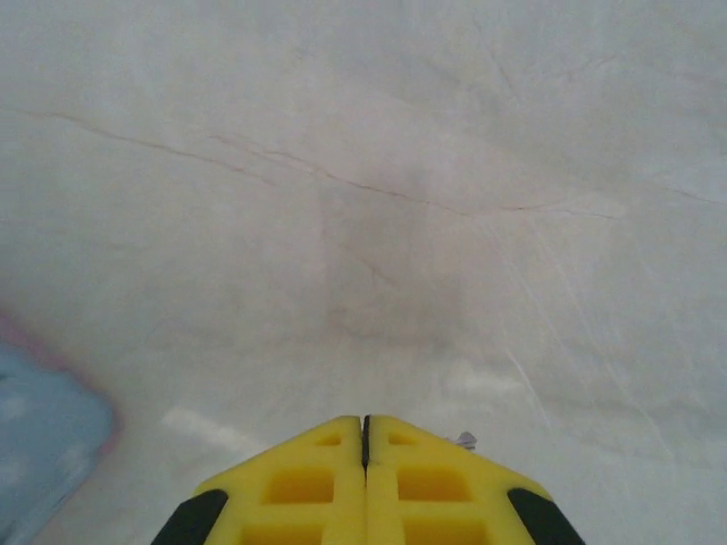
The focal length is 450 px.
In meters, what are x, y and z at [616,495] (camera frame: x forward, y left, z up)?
(0.135, -0.079, -0.068)

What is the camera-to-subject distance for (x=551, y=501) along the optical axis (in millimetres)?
61

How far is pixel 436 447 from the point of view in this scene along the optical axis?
0.250 ft

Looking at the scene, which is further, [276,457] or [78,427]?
[78,427]

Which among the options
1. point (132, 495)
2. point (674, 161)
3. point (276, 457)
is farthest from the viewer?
point (132, 495)

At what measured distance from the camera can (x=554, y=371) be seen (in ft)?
0.427

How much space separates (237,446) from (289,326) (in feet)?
0.138

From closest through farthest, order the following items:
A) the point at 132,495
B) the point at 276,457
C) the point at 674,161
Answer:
the point at 276,457 < the point at 674,161 < the point at 132,495

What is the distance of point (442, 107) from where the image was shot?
0.393 ft

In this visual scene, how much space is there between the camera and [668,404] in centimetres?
13.1

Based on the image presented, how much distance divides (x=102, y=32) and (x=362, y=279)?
0.322 ft

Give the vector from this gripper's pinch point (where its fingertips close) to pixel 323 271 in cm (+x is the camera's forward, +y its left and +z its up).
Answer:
(3.5, 1.2, 3.6)

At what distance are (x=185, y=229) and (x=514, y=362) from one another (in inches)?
4.03

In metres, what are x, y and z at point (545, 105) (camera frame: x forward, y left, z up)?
(0.119, -0.050, 0.045)

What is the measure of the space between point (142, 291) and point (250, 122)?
58 millimetres

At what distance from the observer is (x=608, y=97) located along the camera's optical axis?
0.118 metres

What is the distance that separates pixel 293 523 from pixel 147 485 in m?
0.106

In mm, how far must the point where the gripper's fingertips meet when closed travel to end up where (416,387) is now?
43

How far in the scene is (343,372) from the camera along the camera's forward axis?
0.132 meters

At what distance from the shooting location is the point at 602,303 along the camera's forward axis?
0.415 ft

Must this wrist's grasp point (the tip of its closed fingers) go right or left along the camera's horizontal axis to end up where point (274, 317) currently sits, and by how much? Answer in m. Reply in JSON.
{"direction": "left", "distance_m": 0.026}

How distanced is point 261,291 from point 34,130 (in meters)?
0.078

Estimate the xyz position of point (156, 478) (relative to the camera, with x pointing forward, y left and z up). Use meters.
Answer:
(0.140, 0.064, -0.065)

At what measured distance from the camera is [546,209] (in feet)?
0.404

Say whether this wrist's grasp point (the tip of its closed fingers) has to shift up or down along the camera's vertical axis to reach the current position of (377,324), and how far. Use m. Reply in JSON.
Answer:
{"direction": "up", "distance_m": 0.021}

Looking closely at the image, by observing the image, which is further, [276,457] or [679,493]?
[679,493]
